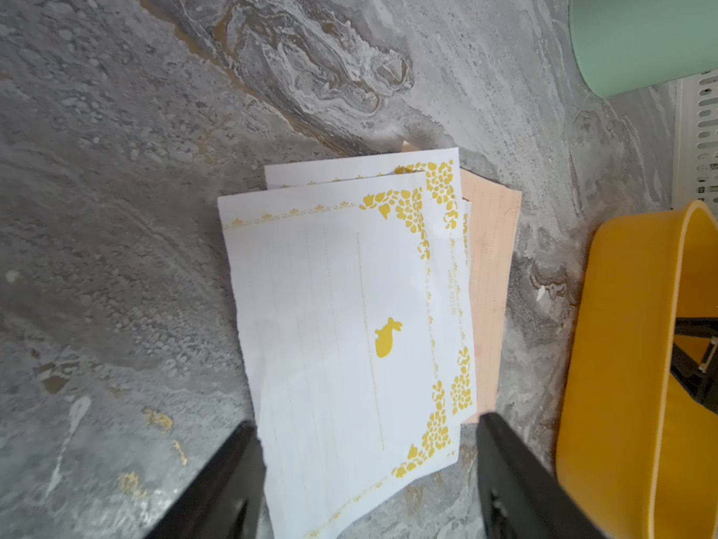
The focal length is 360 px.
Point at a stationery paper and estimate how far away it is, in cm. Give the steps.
Location: (342, 303)
Endpoints: (326, 184), (376, 505)
Size in the image = sqrt((376 - 326)^2 + (505 - 184)^2) = 325 px
True size: about 14.2 cm
Distance from the camera = focal length * true size / size in the image = 360 * 14.2 / 325 = 15.7 cm
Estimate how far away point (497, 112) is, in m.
0.232
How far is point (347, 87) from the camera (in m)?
0.168
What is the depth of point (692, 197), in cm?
39.4
